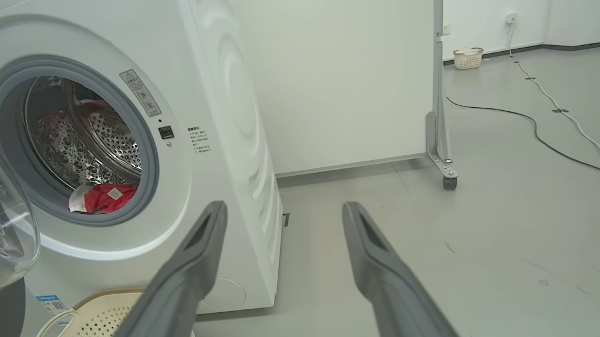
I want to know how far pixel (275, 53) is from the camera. Approx. 94.5 cm.
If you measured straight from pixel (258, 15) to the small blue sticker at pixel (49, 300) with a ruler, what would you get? Approx. 95.2 cm.
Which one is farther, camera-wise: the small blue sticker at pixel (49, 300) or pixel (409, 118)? Pixel (409, 118).
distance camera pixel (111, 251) Approx. 57.5 cm.
